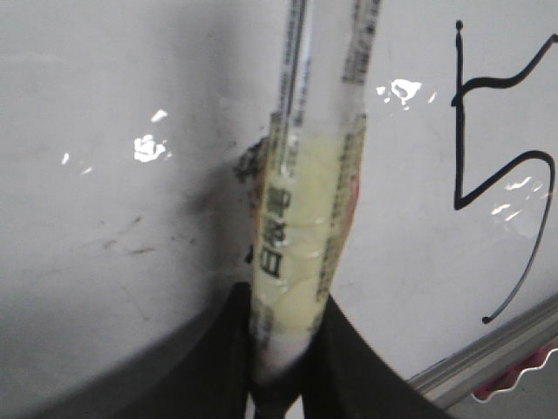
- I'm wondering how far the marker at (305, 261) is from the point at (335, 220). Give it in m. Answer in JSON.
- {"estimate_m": 0.010}
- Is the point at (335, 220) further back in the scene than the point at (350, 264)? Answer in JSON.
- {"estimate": false}
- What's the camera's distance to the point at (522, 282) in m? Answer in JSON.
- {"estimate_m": 0.192}
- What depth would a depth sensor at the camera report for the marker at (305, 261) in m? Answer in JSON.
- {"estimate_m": 0.083}
